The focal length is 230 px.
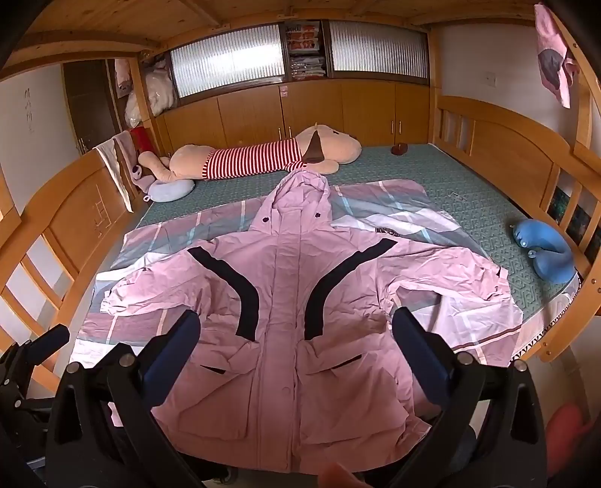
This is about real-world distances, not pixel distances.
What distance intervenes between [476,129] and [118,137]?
1928 mm

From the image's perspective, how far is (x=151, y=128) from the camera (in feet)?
3.655

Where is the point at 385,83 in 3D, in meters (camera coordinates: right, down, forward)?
(0.568, -1.054, 1.151)

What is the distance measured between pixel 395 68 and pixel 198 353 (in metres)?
1.793

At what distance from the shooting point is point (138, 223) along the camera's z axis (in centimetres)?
101.2

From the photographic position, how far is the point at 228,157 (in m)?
1.132

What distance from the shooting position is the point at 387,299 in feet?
1.595

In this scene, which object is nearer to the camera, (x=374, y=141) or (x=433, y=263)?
(x=433, y=263)

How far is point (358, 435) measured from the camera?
243 mm

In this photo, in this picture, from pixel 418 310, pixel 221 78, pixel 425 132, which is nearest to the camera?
pixel 418 310

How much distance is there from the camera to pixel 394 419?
0.250 m

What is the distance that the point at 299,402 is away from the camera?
0.342 m

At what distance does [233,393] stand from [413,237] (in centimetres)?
65.8

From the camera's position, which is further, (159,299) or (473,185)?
(473,185)

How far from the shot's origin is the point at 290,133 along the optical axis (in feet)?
4.422

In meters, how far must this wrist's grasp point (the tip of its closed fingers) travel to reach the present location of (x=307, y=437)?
0.304

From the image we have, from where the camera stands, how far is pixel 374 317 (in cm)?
43.8

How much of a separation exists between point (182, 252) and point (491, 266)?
0.949 meters

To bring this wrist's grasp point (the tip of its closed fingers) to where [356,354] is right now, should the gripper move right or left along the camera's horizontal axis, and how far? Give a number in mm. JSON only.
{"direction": "right", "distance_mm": 96}

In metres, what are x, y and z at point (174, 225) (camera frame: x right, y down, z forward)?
(-0.539, -0.087, 0.906)

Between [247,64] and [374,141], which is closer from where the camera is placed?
[247,64]

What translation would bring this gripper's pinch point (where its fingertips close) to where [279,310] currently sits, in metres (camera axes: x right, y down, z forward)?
(-0.043, 0.113, 0.388)

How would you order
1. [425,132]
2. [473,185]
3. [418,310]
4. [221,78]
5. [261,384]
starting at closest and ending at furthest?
1. [261,384]
2. [418,310]
3. [473,185]
4. [221,78]
5. [425,132]

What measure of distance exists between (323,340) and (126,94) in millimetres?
1725

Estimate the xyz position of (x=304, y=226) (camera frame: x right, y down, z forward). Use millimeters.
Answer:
(20, -60, 719)

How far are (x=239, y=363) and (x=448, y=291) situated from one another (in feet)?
1.622

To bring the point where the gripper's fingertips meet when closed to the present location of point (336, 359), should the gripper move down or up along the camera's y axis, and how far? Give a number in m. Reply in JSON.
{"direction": "down", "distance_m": 0.157}
